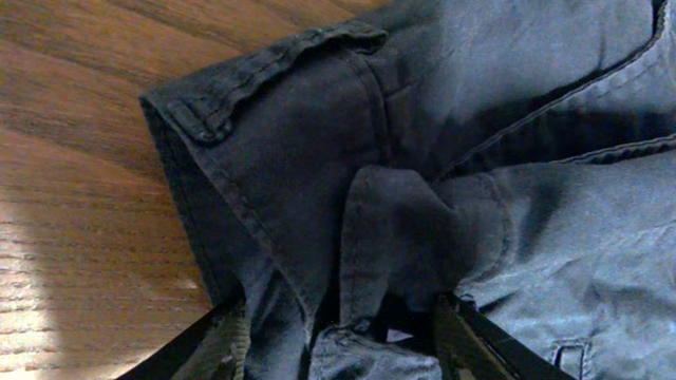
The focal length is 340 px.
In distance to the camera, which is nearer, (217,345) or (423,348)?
(217,345)

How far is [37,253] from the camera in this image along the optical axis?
2.92 inches

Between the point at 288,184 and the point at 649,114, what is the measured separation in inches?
6.51

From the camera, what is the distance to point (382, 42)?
0.095 metres

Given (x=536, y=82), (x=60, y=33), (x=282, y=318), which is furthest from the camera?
(x=536, y=82)

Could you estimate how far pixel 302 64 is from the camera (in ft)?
0.284

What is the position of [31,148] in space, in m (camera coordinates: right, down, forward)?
(-0.064, -0.009, 0.070)

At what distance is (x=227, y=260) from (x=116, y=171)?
33 millimetres

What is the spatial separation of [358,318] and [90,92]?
3.36 inches

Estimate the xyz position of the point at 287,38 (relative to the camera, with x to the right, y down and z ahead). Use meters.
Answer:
(-0.013, -0.038, 0.085)

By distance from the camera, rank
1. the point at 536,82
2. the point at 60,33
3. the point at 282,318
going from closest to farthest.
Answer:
the point at 60,33
the point at 282,318
the point at 536,82

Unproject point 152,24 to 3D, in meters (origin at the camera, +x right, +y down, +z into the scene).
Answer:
(-0.041, -0.037, 0.075)

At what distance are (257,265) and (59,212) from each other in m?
0.046

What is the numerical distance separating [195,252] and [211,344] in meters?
0.024

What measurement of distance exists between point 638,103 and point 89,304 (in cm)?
21.0

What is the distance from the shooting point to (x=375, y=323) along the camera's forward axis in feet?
0.324

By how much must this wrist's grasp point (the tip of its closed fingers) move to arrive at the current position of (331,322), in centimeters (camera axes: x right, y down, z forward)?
(-0.2, 0.4, 0.3)

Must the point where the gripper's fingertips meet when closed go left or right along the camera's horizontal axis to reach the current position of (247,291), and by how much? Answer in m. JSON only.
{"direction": "left", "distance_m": 0.024}

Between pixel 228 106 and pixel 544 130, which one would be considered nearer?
pixel 228 106

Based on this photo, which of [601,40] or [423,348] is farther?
[601,40]

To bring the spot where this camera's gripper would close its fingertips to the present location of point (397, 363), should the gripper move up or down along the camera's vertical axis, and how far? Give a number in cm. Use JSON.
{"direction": "down", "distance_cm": 1.9}

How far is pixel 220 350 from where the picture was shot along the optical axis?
75mm

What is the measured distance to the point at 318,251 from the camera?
0.094m

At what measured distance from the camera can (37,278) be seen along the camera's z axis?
0.075 metres

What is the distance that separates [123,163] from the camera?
78mm

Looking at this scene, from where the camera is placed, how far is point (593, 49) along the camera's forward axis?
13.2cm

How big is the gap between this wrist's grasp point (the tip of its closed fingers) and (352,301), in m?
0.005
